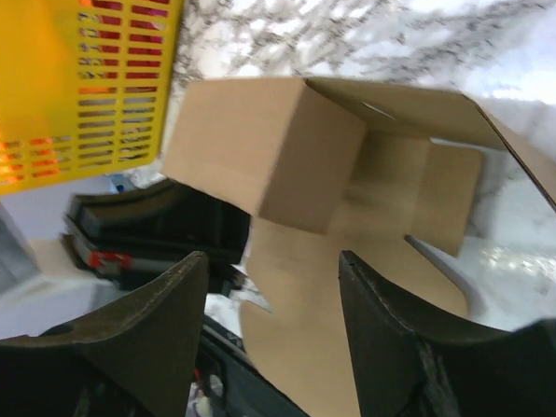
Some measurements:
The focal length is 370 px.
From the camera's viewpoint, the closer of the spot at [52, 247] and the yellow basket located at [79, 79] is the spot at [52, 247].
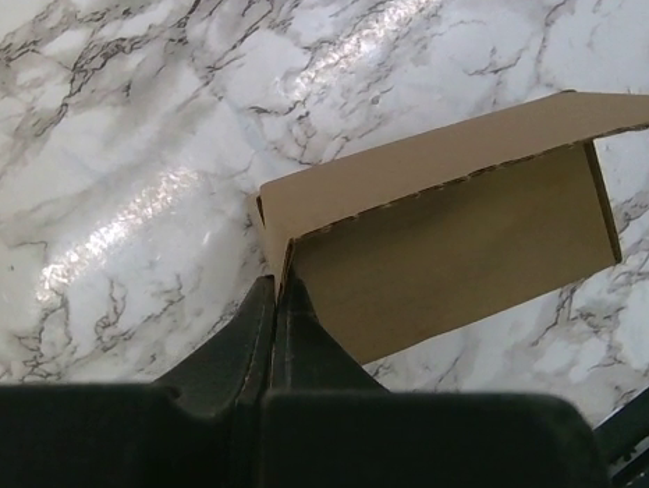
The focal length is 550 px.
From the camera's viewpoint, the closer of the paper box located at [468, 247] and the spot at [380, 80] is the paper box located at [468, 247].
